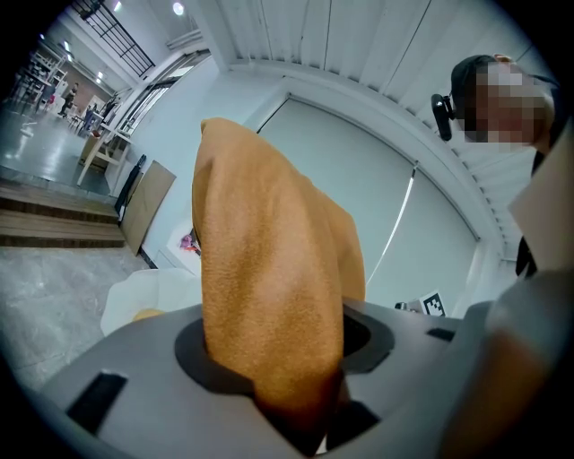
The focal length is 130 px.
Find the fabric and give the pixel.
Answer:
(269, 296)

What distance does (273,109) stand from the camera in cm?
131.3

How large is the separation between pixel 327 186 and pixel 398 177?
0.805 meters

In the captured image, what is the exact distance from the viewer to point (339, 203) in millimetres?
1171

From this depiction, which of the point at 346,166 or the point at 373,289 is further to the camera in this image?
the point at 346,166

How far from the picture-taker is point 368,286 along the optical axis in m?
1.081

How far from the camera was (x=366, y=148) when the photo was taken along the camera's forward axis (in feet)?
3.902

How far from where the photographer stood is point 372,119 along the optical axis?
1065mm

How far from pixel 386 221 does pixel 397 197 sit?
0.302m

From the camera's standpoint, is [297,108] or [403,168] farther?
[297,108]

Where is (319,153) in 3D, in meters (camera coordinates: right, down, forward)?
(0.319, -0.751, 1.231)

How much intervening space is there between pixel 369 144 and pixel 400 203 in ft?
2.320

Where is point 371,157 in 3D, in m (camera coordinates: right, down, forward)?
(0.871, -0.743, 1.177)

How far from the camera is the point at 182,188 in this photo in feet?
3.585

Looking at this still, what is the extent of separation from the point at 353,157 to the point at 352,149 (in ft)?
0.328

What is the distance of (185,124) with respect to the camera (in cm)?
118.9

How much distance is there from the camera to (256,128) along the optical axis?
129.5cm

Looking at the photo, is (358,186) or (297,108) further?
(297,108)
